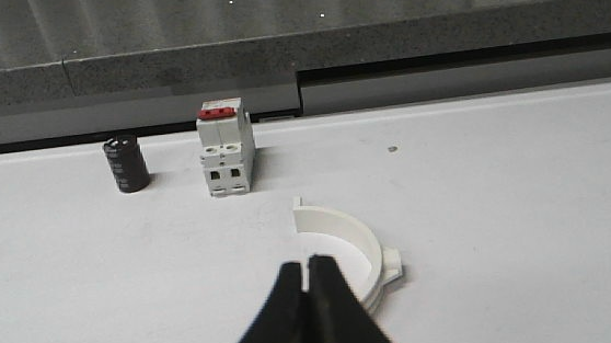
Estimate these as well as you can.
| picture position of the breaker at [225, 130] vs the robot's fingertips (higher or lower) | Higher |
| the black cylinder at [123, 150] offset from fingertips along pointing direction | 34.9 cm |
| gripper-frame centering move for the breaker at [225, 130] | Left by 7.2 cm, down by 7.1 cm |
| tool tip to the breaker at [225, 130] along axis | 33.6 cm |
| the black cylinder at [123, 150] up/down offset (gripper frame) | Down by 9.4 cm |
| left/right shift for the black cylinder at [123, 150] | Left by 16.4 cm |
